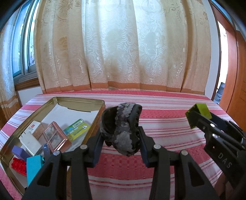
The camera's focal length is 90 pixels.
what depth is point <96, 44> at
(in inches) 12.9 inches.
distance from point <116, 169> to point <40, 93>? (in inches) 24.9 inches.
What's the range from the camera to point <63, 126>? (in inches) 8.3 inches.
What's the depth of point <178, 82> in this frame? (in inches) 17.5 inches.
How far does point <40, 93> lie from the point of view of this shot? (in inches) 17.6 inches.
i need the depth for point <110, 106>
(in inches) 13.0 inches.
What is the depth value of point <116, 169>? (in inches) 5.4 inches.
